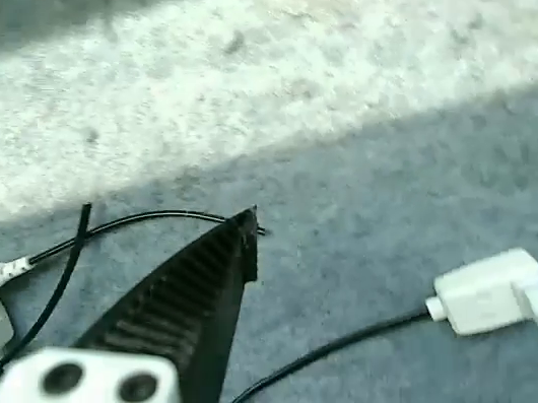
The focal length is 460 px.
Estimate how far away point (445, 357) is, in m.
0.25
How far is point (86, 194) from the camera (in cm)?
24.2
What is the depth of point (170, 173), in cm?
23.5
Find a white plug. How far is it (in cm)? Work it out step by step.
Pixel: (496, 291)
Endpoints: (499, 327), (508, 251)
Size in pixels = √((508 - 499)² + (327 - 251)²) = 77 px
Actual size ≈ 3.7 cm
Distance = focal length · actual size / size in pixels = 460 · 3.7 / 77 = 22.1 cm
